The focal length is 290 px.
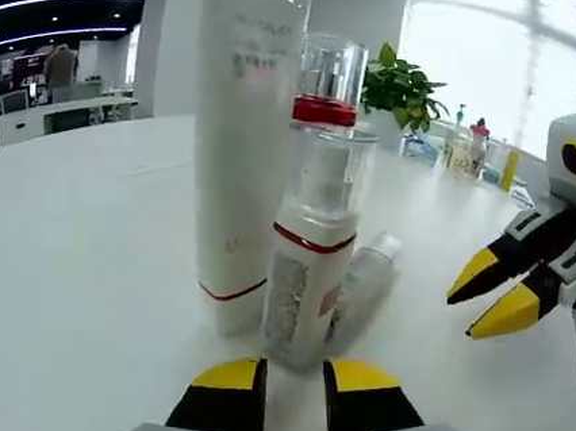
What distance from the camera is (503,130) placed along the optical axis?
1.595 metres

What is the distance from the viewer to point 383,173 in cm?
56.5

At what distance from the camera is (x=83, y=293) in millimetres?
157

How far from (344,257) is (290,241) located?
0.91 inches

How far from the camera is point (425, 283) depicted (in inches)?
9.05

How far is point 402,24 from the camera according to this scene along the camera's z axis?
1.859m

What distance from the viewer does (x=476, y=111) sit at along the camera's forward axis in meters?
1.702

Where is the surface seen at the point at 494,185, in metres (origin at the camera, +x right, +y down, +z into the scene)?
(0.674, -0.106, 0.756)

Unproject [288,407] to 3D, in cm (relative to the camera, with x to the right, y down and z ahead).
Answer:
(0.0, 9.4, 11.8)

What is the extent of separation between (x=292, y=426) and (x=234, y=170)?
12.0cm

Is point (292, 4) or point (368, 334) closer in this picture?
point (292, 4)

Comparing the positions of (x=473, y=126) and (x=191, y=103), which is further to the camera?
(x=191, y=103)

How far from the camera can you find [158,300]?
6.72 inches

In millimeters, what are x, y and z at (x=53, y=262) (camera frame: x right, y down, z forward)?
(-196, 36, 176)

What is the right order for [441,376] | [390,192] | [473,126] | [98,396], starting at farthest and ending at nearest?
[473,126] → [390,192] → [441,376] → [98,396]

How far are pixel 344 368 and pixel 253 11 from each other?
0.137 meters

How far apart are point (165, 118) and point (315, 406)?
1.011m

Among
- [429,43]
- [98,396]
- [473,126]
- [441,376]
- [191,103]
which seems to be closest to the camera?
[98,396]

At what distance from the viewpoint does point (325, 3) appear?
7.260 ft

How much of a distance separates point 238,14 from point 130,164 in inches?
15.99

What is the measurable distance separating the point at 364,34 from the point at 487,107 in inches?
47.97

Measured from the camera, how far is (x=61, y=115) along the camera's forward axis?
6.227ft

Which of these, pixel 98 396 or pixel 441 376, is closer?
pixel 98 396
